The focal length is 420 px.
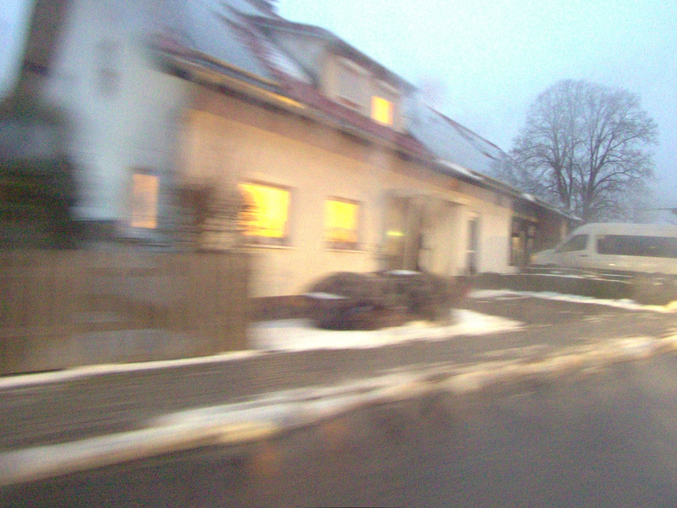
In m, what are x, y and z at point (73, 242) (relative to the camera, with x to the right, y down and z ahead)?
(-3.50, -0.14, 5.71)

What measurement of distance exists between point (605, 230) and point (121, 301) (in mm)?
17648

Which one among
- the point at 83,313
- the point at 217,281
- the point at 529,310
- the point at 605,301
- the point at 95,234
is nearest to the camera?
the point at 83,313

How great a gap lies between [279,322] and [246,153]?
10.0 ft

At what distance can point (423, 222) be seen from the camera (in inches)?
493

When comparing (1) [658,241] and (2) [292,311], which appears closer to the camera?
(2) [292,311]

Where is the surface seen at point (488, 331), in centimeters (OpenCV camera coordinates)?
(270, 133, 733)

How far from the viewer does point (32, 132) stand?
4.83 meters

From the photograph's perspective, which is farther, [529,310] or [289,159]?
[529,310]

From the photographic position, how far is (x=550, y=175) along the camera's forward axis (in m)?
42.1

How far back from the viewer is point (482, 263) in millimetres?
16038

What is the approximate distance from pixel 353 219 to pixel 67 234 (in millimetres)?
6246

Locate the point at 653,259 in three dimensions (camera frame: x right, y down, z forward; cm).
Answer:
(1208, 21, 1542)

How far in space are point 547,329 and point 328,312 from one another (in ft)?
13.6

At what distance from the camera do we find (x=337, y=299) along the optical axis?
674 centimetres

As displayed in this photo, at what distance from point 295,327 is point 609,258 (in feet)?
49.2

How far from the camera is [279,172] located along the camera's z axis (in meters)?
8.35

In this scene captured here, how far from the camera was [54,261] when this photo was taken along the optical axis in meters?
4.51

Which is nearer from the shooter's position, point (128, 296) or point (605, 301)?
point (128, 296)

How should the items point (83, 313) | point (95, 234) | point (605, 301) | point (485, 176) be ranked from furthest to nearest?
point (485, 176) → point (605, 301) → point (95, 234) → point (83, 313)

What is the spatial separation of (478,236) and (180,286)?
12.9 metres

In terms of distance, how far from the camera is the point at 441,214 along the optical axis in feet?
41.9

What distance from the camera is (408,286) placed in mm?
7318
